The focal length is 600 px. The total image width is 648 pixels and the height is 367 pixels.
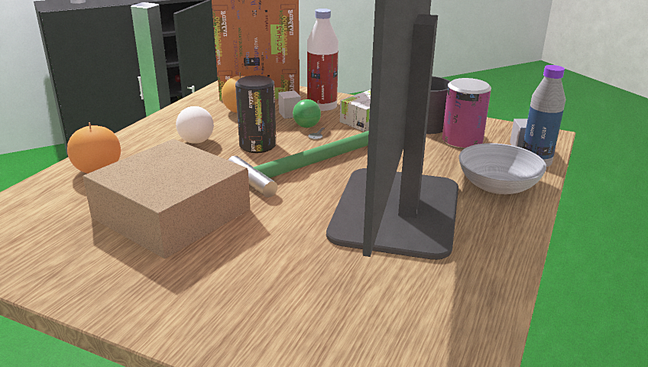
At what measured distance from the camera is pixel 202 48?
2.83 m

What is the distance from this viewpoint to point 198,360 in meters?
0.61

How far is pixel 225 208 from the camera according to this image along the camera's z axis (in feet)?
2.72

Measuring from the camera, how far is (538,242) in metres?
0.81

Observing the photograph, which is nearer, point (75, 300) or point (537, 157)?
point (75, 300)

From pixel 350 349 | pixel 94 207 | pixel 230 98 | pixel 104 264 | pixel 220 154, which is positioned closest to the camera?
pixel 350 349

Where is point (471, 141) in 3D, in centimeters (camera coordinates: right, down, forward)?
(26.2, -7.4, 105.6)

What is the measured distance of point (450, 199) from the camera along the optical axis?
0.89 m

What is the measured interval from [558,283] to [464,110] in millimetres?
1424

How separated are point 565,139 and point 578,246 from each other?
4.843 ft

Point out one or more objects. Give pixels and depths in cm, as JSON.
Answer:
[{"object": "monitor", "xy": [387, 140], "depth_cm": 61.3}, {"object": "ball", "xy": [195, 125], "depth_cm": 103.5}, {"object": "bottle", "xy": [545, 115], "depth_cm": 96.3}]

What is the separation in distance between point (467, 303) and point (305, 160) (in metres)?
0.39

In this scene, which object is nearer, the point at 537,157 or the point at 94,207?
the point at 94,207

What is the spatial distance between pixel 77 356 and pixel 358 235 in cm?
141.7

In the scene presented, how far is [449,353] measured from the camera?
623 mm

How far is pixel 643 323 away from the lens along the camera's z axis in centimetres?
202.3

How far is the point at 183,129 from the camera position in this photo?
1.04 metres

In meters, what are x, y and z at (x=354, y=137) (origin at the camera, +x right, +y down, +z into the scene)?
(0.053, -0.081, 1.045)
